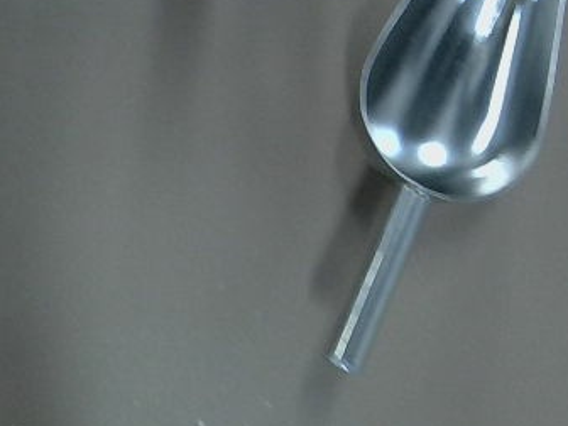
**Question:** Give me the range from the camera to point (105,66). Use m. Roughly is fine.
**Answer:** Approximately 0.39 meters

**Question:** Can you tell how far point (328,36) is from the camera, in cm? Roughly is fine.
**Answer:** Approximately 41 centimeters

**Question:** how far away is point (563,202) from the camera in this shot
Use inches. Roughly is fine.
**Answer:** Approximately 18 inches

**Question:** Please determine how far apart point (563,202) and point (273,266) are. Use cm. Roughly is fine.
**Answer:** Approximately 17 centimeters

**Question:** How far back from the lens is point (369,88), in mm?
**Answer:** Approximately 380 millimeters

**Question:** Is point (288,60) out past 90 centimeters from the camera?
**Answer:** No

